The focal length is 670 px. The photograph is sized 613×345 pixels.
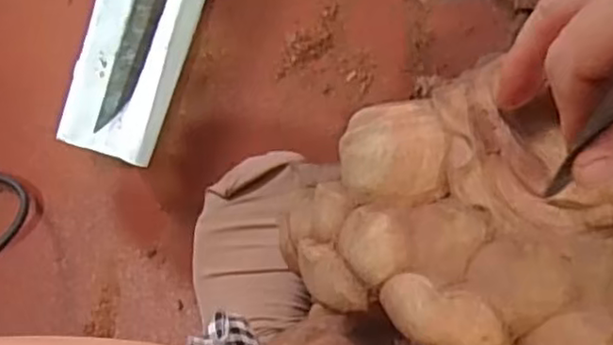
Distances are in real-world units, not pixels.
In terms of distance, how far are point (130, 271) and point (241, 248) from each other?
0.303ft

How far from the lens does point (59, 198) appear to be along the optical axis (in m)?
0.488

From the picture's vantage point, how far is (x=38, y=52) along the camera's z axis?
19.14 inches

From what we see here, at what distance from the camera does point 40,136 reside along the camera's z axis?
48.7 centimetres

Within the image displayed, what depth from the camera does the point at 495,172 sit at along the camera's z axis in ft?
0.883

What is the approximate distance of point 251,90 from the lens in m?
0.475

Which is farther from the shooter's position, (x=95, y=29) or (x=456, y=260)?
(x=95, y=29)

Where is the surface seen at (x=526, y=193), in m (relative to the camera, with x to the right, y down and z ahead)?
(0.081, 0.007, 0.265)

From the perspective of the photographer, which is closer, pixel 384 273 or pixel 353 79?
pixel 384 273

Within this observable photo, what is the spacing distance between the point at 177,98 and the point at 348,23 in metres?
0.133

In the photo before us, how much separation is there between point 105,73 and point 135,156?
0.071 m

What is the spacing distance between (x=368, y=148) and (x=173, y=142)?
0.763ft

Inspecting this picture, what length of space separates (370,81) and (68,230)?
247 millimetres

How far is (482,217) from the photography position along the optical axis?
26.3cm

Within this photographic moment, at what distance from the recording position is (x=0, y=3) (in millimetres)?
485

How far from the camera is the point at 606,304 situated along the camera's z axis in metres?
0.255

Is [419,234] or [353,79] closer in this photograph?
[419,234]

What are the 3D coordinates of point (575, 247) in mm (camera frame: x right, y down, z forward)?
(94, 26, 256)

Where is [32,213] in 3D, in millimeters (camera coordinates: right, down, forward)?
(-204, 31, 484)

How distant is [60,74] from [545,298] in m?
0.373

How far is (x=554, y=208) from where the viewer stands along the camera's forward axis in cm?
26.2
